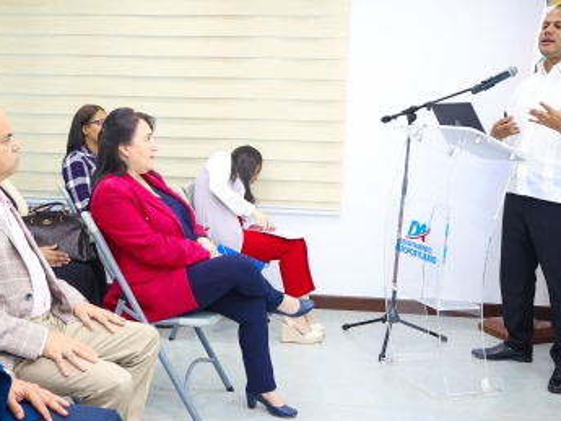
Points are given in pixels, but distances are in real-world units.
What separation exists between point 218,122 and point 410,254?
1.73 metres

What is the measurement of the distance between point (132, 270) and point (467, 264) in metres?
2.52

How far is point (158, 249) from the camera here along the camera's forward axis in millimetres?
2651

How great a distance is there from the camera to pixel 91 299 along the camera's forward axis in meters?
3.20

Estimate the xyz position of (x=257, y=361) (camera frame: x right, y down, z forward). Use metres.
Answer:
(-0.10, 0.64, 2.84)

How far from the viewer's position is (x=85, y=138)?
373 centimetres

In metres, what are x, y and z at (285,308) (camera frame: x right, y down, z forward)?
(0.02, 0.44, 3.04)

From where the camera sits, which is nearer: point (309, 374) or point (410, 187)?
point (309, 374)

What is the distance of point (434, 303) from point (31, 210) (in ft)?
6.75

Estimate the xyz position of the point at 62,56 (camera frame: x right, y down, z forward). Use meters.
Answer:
(-1.44, -1.02, 4.42)

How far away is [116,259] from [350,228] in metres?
2.10

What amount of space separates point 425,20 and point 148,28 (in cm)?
175

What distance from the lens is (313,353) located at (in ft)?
12.1

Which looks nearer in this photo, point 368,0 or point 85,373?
point 85,373

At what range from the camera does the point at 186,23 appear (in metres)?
4.36

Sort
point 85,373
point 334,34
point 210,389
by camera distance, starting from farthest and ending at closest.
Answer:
point 334,34, point 210,389, point 85,373

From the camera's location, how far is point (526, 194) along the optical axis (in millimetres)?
3431

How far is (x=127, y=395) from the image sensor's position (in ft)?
6.38

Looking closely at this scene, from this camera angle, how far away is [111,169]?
276 centimetres

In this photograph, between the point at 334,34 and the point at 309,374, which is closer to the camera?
the point at 309,374

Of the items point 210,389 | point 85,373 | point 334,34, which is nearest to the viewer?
point 85,373

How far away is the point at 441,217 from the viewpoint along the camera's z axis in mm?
3090

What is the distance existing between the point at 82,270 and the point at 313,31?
2164 millimetres
